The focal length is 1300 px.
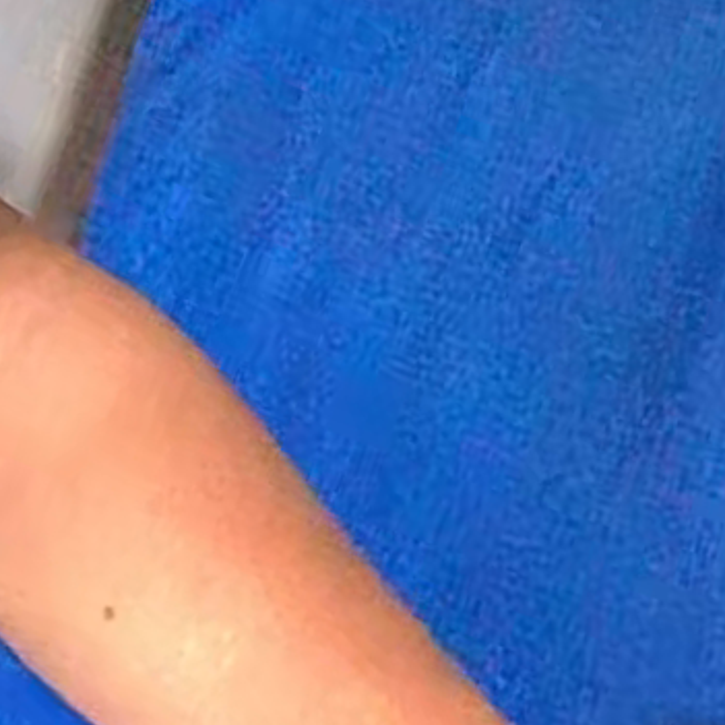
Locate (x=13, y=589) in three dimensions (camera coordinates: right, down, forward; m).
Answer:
(-0.090, 0.057, 0.356)

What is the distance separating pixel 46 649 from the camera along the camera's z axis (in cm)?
35.4

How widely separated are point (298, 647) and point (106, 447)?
0.072m

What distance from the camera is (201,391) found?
0.360 m

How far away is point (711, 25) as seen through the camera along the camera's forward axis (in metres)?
0.525

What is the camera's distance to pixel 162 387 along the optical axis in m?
0.355

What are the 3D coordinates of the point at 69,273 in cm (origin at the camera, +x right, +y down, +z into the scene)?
(-8.2, -2.6, 36.9)

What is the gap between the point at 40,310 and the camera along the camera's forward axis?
0.355 meters

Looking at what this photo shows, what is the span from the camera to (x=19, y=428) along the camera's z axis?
34.4cm

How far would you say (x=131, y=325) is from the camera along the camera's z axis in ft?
1.201

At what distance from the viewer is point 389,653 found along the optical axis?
314 millimetres

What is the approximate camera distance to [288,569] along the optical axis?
32.9cm

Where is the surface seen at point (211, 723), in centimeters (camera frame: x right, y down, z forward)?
(-3.5, 8.3, 32.4)
